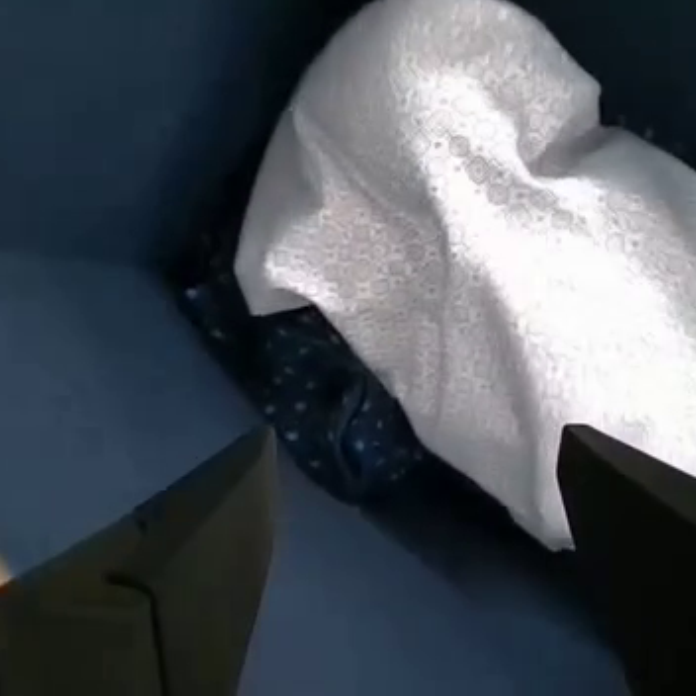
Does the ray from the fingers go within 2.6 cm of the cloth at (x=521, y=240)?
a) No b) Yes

a

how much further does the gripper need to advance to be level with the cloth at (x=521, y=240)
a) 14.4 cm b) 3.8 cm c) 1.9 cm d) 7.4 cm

a

